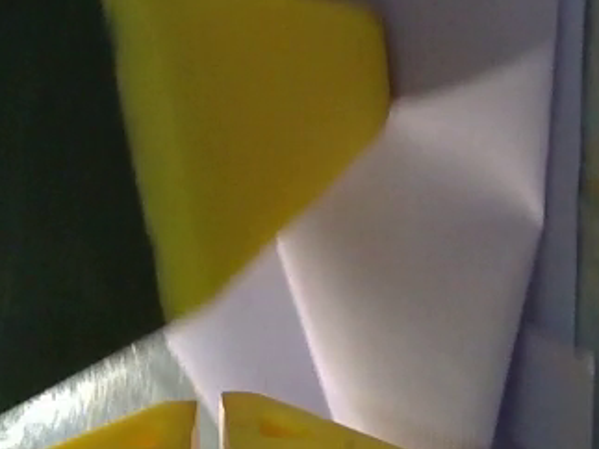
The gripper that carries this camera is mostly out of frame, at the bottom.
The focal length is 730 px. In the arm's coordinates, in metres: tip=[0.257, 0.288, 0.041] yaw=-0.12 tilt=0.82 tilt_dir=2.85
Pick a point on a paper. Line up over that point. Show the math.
Paper: pixel (412, 258)
Spot straight below the gripper: (333, 350)
Gap right in the picture ≈ 0.013 m
Gap up in the picture ≈ 0.020 m
Picture right, in the arm's axes = (cos(yaw), sin(yaw)) = (cos(-0.12), sin(-0.12)) = (0.993, -0.120)
Picture up, in the arm's axes = (-sin(yaw), cos(yaw)) = (0.120, 0.993)
Move = gap right × picture right + gap up × picture up = 0.013 × (0.993, -0.120) + 0.020 × (0.120, 0.993) = (0.015, 0.018) m
Goal = tip + move = (0.257, 0.288) + (0.015, 0.018) = (0.272, 0.306) m
Distance to move = √(0.015² + 0.018²) = 0.023 m
Lined up before the move (within 0.02 m)? 0.023 ≥ 0.02, so no
